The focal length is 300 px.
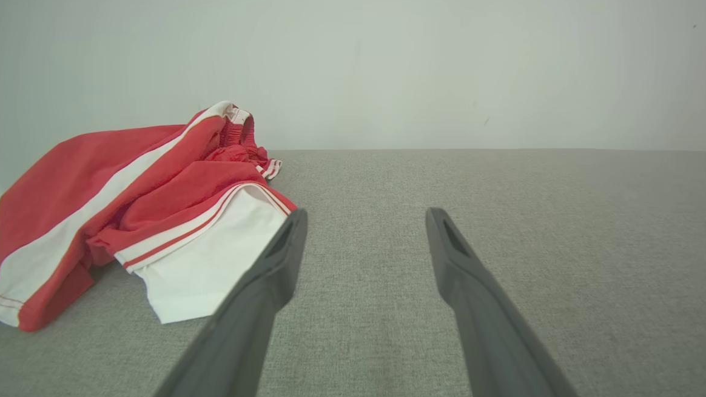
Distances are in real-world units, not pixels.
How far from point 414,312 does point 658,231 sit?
0.255m

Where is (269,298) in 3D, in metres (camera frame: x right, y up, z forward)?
(-0.022, -0.027, 0.078)

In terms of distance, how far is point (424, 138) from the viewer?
633mm

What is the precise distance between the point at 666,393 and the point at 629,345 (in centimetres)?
3.0

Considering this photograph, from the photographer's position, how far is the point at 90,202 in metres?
0.251

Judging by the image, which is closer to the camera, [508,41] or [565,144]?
[508,41]

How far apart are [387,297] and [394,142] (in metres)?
0.474

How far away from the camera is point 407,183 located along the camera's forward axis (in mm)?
346

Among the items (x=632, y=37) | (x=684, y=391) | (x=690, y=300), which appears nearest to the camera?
(x=684, y=391)

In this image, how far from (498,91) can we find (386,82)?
23.1 centimetres

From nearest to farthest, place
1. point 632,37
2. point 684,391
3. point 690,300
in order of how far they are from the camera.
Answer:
point 684,391
point 690,300
point 632,37

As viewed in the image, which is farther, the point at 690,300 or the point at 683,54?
the point at 683,54

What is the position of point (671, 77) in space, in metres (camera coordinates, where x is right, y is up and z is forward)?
(0.661, 0.254, 0.555)

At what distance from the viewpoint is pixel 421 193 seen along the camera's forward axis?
0.324 meters

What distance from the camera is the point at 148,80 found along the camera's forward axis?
0.589 m

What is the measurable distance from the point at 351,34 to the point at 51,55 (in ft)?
1.940

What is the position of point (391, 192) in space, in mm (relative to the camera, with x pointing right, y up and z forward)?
(44, 7, 329)

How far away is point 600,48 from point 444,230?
2.311 ft

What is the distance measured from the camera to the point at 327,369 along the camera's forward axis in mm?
176

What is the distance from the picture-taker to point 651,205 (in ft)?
0.943

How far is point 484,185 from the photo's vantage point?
0.337 meters

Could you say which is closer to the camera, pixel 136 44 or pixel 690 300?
pixel 690 300

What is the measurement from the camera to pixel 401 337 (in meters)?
0.188
